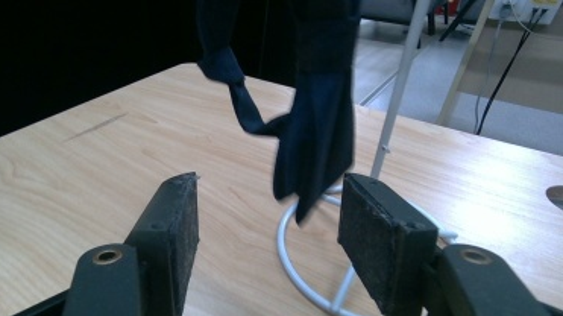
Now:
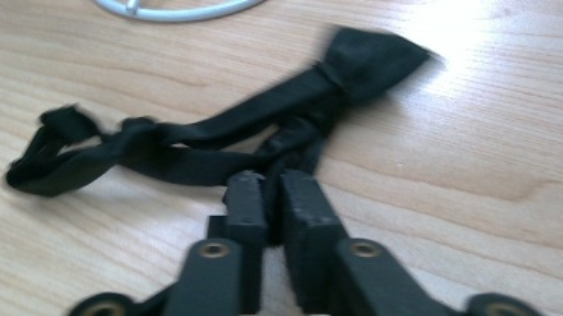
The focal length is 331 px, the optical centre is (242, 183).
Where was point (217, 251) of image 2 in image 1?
on the gripper
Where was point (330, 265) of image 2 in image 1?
on the gripper
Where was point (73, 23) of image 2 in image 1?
[277, 303]
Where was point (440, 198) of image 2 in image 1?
out of view
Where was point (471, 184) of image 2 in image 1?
out of view
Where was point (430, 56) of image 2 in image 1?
out of view
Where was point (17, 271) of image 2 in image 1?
out of view
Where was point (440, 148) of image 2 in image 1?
out of view
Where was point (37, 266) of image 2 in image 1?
out of view
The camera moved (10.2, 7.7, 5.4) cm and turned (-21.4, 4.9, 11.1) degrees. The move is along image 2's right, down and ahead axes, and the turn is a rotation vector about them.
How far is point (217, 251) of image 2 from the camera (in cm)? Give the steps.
In image 1: it moves with the camera, so can't triangulate
Estimated depth ~ 7.2 cm
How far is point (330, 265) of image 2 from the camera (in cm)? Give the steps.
In image 1: it moves with the camera, so can't triangulate
Estimated depth ~ 7.5 cm
